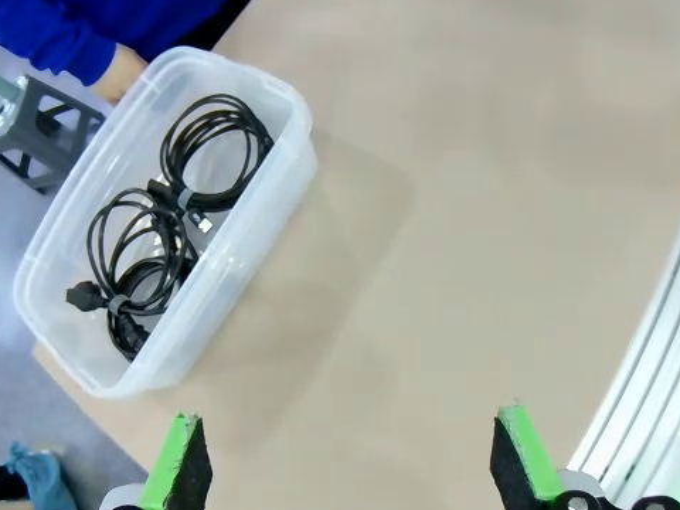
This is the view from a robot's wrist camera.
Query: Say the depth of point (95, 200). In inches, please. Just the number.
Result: 20.5
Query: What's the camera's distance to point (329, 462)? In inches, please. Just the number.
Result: 17.9
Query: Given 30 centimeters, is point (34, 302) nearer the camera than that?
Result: No.
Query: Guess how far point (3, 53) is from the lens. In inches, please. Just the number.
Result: 93.5
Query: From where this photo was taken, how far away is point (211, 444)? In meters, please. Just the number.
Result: 0.490
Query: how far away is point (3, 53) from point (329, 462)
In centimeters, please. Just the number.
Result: 306.5
